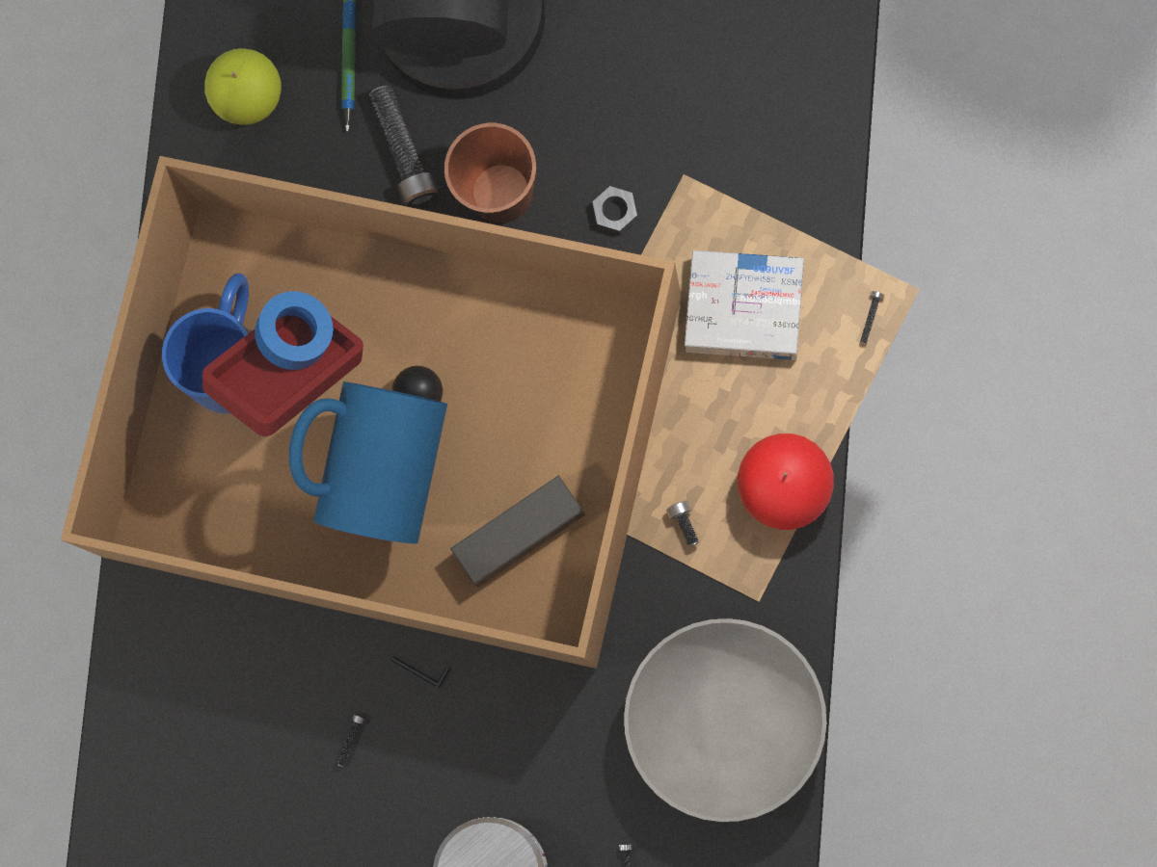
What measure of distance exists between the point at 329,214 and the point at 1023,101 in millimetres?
950

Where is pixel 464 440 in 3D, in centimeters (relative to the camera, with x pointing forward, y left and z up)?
(199.2, 9.0, -0.6)

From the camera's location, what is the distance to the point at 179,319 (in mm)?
1944

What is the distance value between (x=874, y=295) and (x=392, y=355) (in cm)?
38.0

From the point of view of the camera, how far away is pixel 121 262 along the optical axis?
8.800 feet

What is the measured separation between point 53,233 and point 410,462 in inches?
37.03

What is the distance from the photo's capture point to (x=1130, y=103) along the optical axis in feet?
8.605

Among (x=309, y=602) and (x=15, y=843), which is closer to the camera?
(x=309, y=602)

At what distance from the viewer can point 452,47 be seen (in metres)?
1.942

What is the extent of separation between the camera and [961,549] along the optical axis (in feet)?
8.416

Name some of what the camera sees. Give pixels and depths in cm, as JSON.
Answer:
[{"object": "cup", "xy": [492, 171], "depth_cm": 202.4}]

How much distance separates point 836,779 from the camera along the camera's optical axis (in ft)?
8.332

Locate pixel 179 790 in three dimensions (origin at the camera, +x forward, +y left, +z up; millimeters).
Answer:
(1971, 309, -277)

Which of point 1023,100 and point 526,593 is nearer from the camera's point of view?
point 526,593

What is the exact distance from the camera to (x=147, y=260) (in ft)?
6.327

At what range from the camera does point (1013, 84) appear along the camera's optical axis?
8.648 feet

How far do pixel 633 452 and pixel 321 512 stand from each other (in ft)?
0.783
